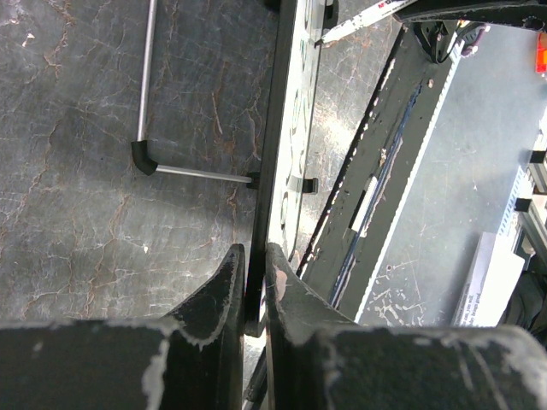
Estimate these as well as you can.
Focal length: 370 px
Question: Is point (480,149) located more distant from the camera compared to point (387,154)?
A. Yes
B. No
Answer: A

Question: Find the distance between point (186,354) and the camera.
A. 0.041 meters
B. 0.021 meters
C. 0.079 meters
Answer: A

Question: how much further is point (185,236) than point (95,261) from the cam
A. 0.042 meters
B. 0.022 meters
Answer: A

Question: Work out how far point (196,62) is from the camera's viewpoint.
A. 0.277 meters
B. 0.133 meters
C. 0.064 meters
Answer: A

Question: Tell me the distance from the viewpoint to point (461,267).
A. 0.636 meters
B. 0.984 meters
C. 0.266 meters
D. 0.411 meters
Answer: A

